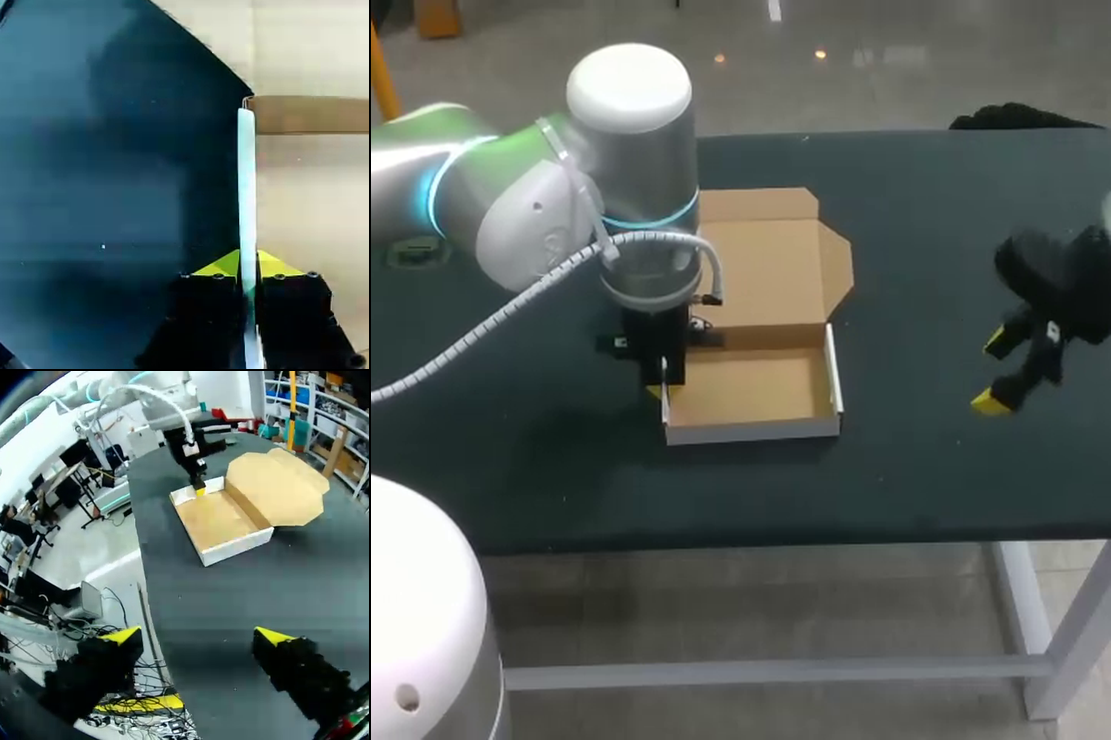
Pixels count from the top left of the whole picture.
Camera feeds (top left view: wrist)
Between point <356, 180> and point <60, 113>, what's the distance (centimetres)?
It's about 18.0 centimetres.
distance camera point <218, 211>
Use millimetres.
Its depth is about 113 millimetres.
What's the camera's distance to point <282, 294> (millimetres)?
The depth is 66 millimetres.
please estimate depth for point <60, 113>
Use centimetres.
It's roughly 14.2 centimetres from the lens.
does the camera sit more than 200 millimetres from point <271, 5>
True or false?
false
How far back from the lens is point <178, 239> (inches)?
That's 4.7 inches.
